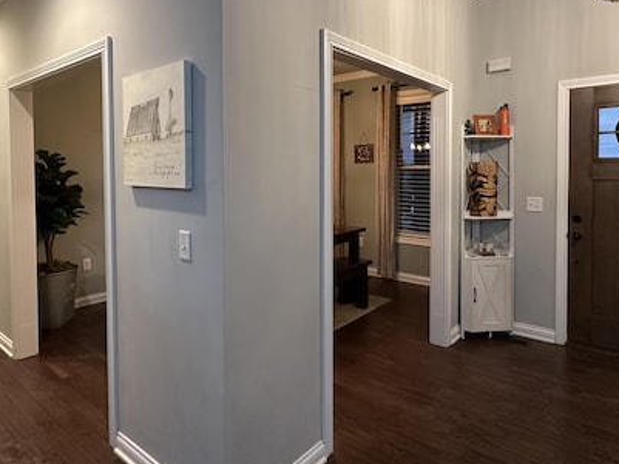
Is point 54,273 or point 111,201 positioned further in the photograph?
point 54,273

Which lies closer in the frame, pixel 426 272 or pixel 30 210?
pixel 30 210

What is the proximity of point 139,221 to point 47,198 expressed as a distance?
2.35 meters

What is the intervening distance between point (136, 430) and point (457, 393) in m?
1.90

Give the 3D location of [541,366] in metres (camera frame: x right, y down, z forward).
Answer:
(1.69, 0.95, 3.23)

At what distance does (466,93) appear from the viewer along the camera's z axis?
3.56m

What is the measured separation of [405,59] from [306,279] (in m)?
1.57

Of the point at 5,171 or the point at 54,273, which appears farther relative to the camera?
the point at 54,273

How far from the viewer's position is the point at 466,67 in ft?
11.5

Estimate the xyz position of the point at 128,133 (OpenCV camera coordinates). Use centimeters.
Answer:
(-85, -47, 199)

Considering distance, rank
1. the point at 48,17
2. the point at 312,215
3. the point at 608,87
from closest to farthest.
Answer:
1. the point at 312,215
2. the point at 48,17
3. the point at 608,87

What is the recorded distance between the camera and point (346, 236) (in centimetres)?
445

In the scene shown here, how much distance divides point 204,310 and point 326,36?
4.43 ft

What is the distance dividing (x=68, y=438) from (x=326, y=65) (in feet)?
7.93

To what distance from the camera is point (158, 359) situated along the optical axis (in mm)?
2079

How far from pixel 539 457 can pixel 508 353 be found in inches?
48.9

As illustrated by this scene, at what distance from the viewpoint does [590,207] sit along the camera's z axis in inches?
129

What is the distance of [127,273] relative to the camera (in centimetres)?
220

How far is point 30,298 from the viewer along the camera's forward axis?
346 centimetres

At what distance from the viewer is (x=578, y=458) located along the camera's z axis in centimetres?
226

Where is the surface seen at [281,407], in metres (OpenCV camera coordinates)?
(-0.12, 0.76, 2.02)

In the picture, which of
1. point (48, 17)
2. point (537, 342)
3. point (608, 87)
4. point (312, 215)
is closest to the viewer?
point (312, 215)

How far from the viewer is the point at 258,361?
1.88 meters
